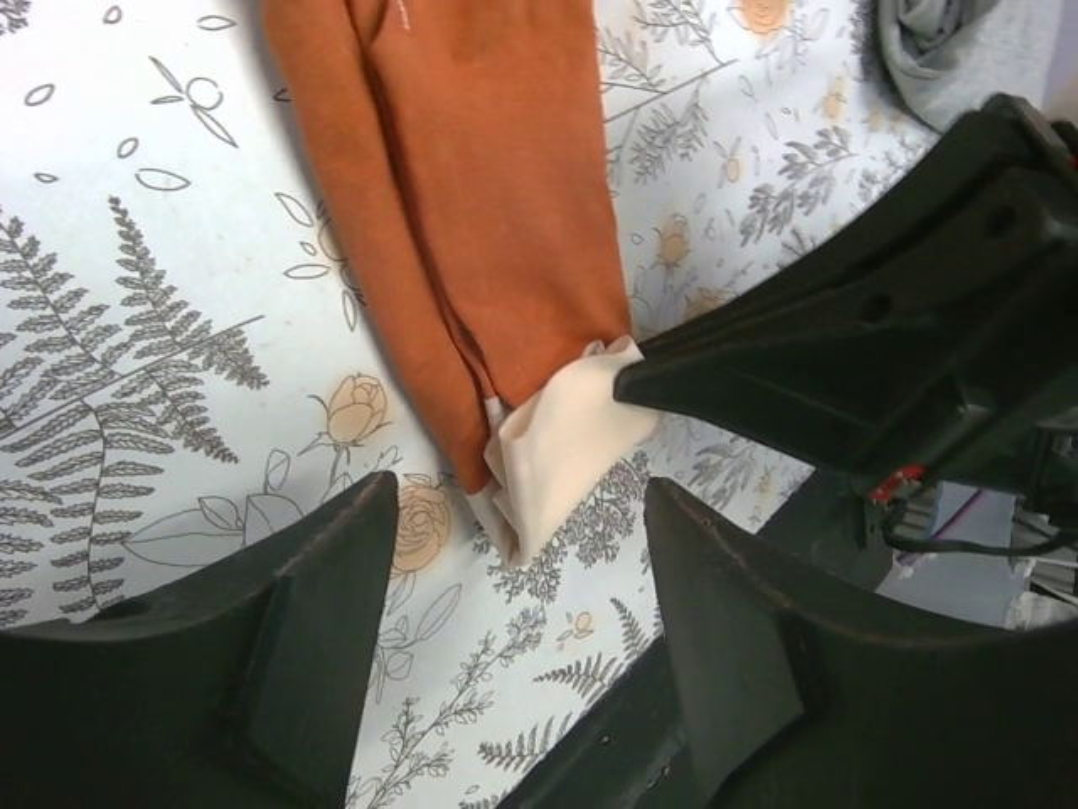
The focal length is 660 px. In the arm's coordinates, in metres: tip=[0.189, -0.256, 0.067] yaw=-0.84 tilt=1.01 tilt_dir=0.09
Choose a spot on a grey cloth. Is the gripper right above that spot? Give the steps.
Grey cloth: pixel (952, 51)
Where the gripper would land: (402, 458)
Gap right in the picture ≈ 0.264 m
Gap up in the picture ≈ 0.162 m
Picture right, in the arm's axes = (cos(yaw), sin(yaw)) = (cos(-0.84), sin(-0.84)) = (0.667, -0.745)
Picture up, in the arm's axes = (-sin(yaw), cos(yaw)) = (0.745, 0.667)
Move = gap right * picture right + gap up * picture up = 0.264 * (0.667, -0.745) + 0.162 * (0.745, 0.667) = (0.297, -0.089) m
Goal = tip + move = (0.189, -0.256) + (0.297, -0.089) = (0.486, -0.345) m
Length of the move = sqrt(0.297^2 + (-0.089)^2) = 0.310 m
Lined up (within 0.02 m)? 0.310 >= 0.02, so no
